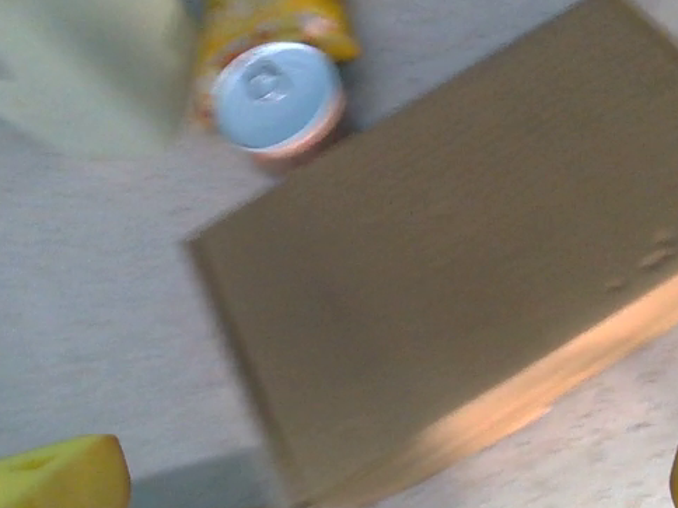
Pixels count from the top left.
If I'm setting the lid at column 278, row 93 down, will it need less room than the cardboard at column 495, row 241? -> Yes.
Which would you need a smaller bag to carry, the cardboard at column 495, row 241 or the lid? -> The lid.
